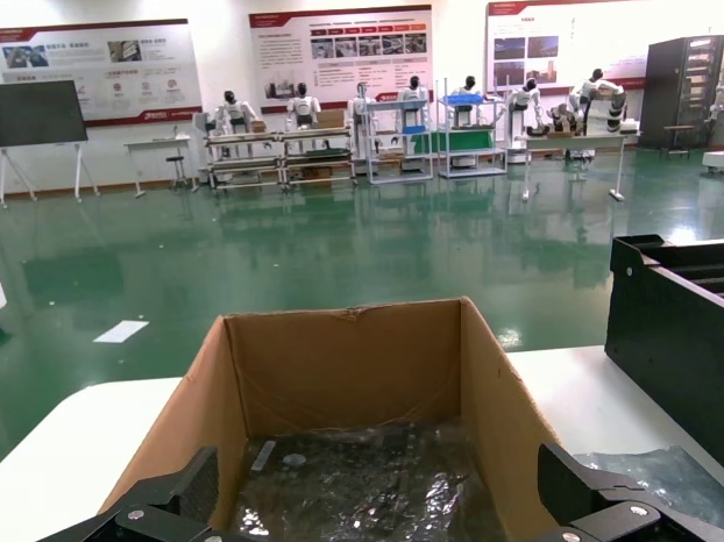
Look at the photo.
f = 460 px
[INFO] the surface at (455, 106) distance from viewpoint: 6.50 m.
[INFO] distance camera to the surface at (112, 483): 0.45 m.
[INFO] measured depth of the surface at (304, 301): 3.11 m.
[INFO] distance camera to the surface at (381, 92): 7.26 m.
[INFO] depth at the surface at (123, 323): 2.93 m.
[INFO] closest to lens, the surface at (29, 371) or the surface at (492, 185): The surface at (29, 371).
